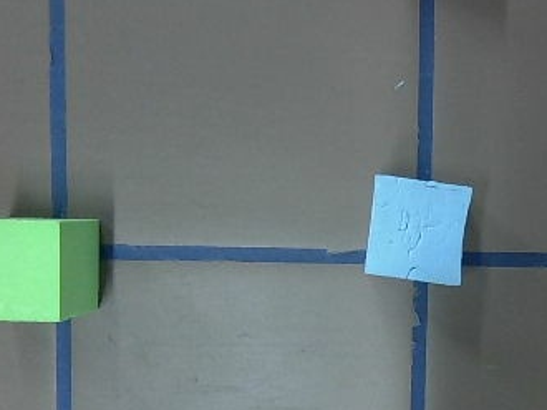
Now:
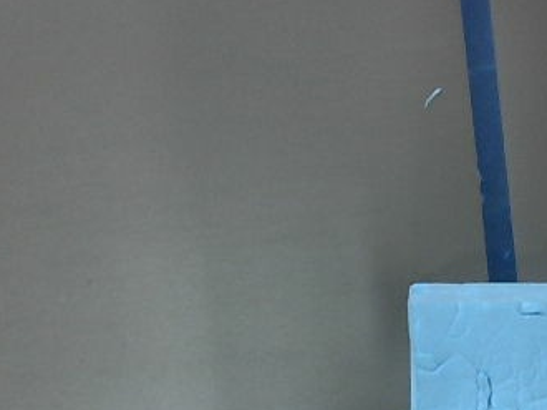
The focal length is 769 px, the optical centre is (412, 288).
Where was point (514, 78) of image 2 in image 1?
[441, 82]
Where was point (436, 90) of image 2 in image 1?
[401, 82]
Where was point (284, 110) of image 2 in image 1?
[321, 81]
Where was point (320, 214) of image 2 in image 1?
[333, 138]
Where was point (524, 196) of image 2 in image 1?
[439, 143]
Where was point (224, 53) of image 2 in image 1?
[293, 48]
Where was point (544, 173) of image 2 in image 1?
[450, 132]
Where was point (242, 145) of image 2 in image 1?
[297, 96]
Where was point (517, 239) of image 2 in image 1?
[433, 164]
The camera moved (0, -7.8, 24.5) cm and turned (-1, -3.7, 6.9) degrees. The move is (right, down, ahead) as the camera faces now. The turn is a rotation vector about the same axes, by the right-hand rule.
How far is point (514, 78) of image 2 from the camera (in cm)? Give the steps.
Match in image 1: (441, 82)
Lens distortion: small
With the camera's turn undone = (441, 82) rotated by (1, 3.7, -6.9) degrees = (465, 62)
Shift in x = 465 − 514 = -49 px
Pixels from centre = 465 − 412 = 53 px
Depth = (focal length × move right − pixels from centre × move ahead) / shift = (769 × 0 − 53 × 24.5) / (-49) = (0 − 1298.5) / (-49) = -1298.5 / (-49) = 26.5 cm
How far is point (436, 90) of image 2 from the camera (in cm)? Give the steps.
Match in image 1: (401, 82)
Lens distortion: small
With the camera's turn undone = (401, 82) rotated by (1, 3.7, -6.9) degrees = (425, 67)
Shift in y = 67 − 90 = -23 px
Pixels from centre = 67 − 288 = -221 px
Depth = (focal length × move down − pixels from centre × move ahead) / shift = (769 × (-7.8) − (-221) × 24.5) / (-23) = (-5998.2 − (-5414.5)) / (-23) = -583.7 / (-23) = 25.4 cm
